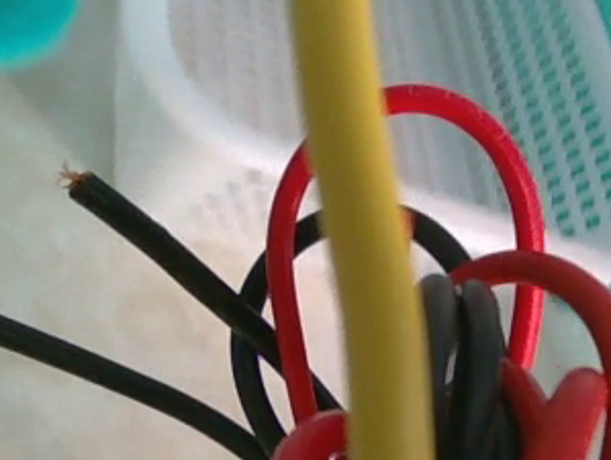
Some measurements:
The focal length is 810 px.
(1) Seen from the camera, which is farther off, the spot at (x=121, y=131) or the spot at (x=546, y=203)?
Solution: The spot at (x=546, y=203).
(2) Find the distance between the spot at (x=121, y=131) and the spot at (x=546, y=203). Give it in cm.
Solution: 21.2 cm.
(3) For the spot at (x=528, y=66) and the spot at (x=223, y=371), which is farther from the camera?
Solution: The spot at (x=528, y=66).
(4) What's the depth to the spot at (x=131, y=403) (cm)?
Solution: 28.7 cm.
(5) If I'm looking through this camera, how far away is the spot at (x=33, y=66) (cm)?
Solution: 33.9 cm.
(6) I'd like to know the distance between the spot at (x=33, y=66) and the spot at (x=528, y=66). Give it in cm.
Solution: 25.5 cm.
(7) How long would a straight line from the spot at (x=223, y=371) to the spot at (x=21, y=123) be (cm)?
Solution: 12.1 cm.
